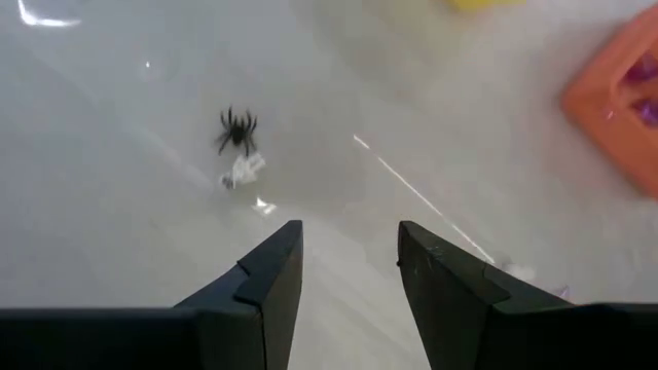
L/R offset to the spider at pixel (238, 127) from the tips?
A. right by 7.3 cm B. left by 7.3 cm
B. left by 7.3 cm
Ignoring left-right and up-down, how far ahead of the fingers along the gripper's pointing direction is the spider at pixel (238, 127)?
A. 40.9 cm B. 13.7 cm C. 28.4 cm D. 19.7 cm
B. 13.7 cm
